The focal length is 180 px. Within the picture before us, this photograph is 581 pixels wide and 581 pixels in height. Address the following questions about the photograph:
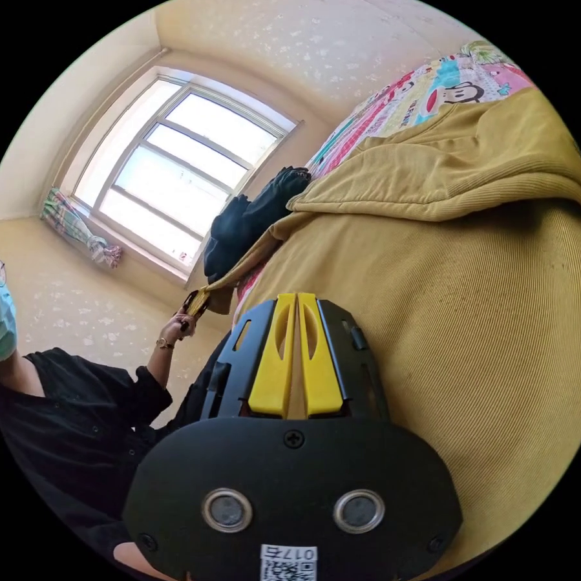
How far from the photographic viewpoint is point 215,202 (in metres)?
1.889

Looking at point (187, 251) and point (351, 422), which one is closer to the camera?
point (351, 422)

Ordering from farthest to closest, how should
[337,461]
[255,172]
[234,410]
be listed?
[255,172]
[234,410]
[337,461]

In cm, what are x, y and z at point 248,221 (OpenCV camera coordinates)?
(-18.8, -30.7, 77.5)

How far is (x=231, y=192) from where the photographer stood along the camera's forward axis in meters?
1.861

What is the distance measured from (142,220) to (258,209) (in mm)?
2018

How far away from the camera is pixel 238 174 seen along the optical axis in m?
1.857

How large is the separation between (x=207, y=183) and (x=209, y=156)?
360mm

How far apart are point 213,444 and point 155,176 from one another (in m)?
2.684

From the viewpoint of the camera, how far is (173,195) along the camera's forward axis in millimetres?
1744

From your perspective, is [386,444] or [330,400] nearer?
[386,444]

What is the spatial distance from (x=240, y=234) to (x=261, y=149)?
180.1cm

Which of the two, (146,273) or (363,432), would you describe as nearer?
(363,432)

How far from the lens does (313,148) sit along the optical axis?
1.731m

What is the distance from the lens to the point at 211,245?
84.2 cm

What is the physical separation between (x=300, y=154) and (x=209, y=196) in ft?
3.722

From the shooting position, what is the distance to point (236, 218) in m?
0.790

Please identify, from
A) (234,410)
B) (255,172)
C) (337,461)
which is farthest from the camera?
(255,172)

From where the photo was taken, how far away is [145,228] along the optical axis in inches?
69.18

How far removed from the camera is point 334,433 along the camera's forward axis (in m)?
0.043

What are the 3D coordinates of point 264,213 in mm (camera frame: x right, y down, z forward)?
(-112, -323, 726)

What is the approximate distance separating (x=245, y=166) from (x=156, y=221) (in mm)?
1237

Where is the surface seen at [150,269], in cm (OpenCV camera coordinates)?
(-161.2, -26.5, 174.6)
